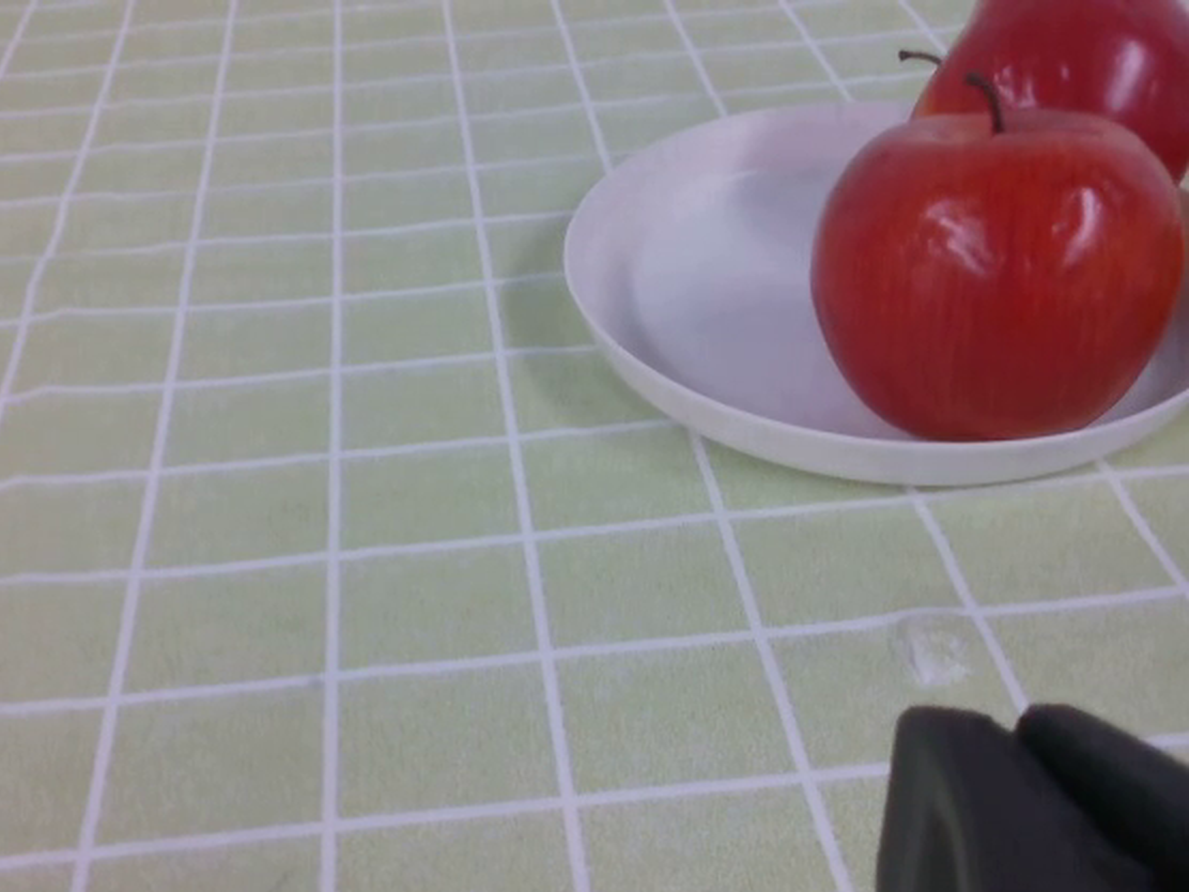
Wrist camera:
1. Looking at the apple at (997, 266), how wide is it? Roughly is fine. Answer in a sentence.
The apple at (997, 266) is roughly 3 inches across.
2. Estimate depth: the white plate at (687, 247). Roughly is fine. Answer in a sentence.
The z-distance from the camera to the white plate at (687, 247) is 16 inches.
